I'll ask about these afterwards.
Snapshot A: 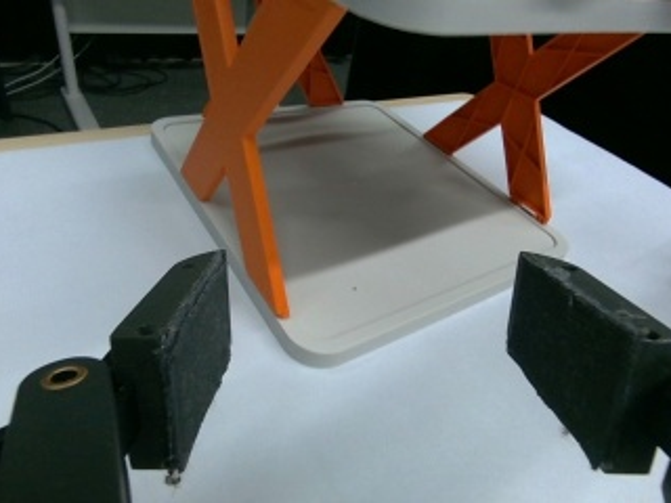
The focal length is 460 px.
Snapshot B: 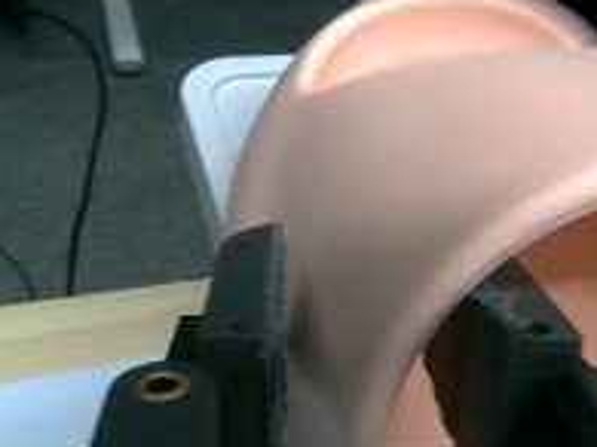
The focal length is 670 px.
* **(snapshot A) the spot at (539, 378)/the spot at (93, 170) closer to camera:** The spot at (539, 378).
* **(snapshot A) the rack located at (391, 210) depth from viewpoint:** 0.34 m.
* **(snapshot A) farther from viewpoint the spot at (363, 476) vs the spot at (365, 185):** The spot at (365, 185).
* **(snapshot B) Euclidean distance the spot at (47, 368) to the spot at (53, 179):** 1.07 m.
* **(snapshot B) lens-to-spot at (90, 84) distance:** 1.54 m.
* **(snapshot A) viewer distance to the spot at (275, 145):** 0.38 m.
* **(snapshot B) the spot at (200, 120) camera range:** 0.20 m.
